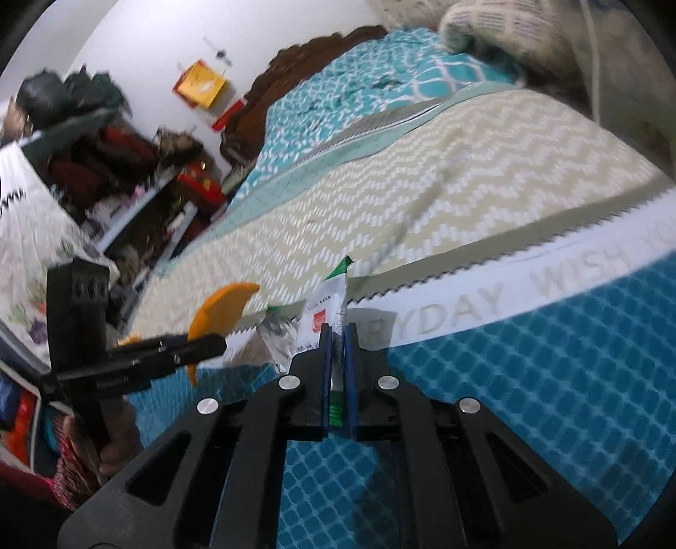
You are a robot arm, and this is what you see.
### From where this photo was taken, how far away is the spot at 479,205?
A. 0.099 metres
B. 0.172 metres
B

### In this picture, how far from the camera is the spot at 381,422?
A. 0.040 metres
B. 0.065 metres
B

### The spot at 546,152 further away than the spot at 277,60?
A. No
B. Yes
A

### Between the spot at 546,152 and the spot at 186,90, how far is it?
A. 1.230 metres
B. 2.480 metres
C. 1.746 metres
B

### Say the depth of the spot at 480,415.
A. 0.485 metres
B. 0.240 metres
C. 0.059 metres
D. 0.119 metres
C

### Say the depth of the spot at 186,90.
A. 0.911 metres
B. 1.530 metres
B

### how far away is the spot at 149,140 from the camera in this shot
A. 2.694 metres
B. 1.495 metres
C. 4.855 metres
B

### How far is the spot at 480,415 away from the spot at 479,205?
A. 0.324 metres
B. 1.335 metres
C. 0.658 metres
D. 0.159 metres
D

